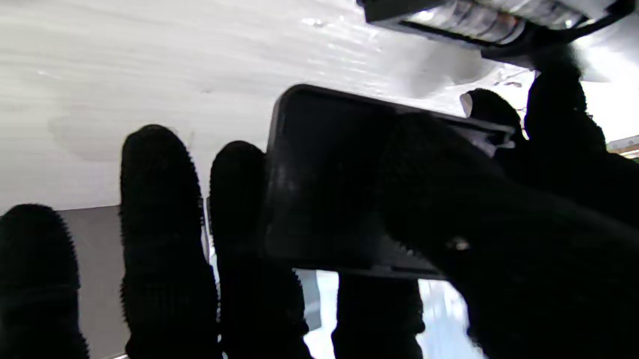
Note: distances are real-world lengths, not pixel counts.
distance from the spot at pixel x=498, y=115 to the spot at pixel x=73, y=20? Close to 15.3 centimetres.
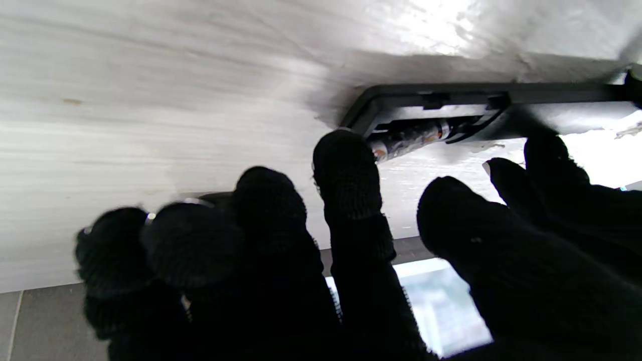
distance from the spot at pixel x=118, y=268 to the spot at pixel x=269, y=144? Close to 7.2 centimetres.
